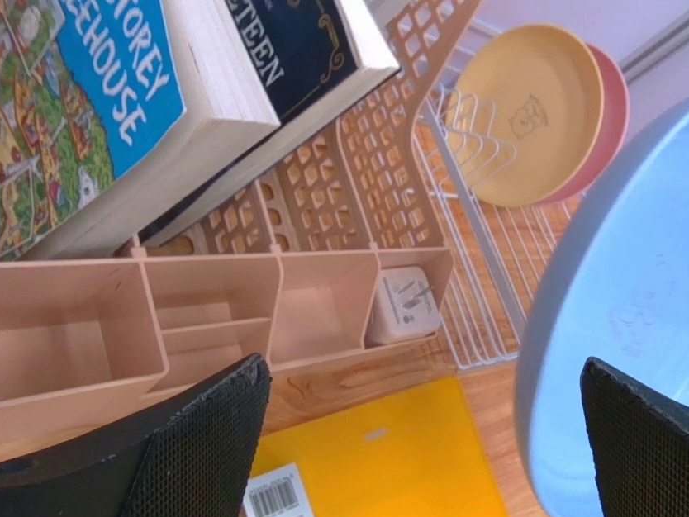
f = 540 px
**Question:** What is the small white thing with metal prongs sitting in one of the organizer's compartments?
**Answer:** It is a power plug adapter.

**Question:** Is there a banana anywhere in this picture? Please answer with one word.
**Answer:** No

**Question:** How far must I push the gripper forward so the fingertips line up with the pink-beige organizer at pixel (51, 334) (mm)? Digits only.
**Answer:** 102

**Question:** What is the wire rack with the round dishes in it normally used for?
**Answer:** It is normally used for holding dishes upright so they can dry or be stored.

